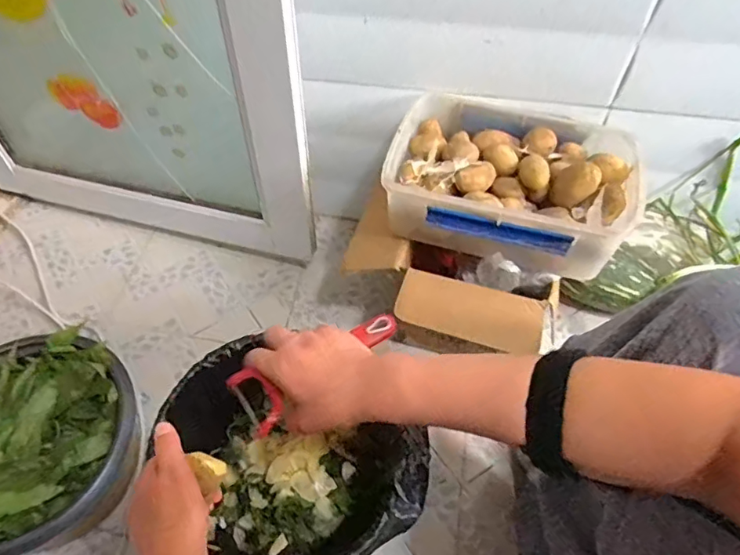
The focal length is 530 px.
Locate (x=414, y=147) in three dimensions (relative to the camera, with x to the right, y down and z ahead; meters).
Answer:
(0.063, -0.189, 0.774)

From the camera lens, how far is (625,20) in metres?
0.685

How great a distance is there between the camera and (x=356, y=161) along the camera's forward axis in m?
0.952

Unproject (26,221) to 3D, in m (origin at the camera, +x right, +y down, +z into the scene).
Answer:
(-0.685, -0.112, 1.010)

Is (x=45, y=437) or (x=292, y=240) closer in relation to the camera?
(x=45, y=437)

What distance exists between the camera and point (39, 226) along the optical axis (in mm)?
1005

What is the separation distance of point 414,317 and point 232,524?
321 mm

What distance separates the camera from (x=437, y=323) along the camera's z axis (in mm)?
653

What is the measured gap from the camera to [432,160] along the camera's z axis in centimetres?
74.7

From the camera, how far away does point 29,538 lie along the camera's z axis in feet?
1.877

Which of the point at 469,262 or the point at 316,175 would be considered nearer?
the point at 469,262

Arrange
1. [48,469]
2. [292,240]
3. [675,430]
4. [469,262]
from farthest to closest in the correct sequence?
[292,240]
[469,262]
[48,469]
[675,430]

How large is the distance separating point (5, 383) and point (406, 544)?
0.548 metres

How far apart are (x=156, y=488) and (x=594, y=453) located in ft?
0.985

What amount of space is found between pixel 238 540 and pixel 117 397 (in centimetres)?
22.9

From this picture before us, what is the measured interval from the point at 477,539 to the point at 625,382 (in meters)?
0.498

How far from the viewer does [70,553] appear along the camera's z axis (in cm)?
65.9

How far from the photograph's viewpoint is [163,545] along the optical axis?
350 mm

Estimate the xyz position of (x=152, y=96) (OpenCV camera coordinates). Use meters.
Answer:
(-0.309, -0.257, 0.731)

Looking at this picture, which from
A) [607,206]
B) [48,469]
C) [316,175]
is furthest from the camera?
[316,175]

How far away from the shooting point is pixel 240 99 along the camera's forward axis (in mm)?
689

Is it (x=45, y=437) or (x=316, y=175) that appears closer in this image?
(x=45, y=437)

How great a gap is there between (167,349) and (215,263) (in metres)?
0.184
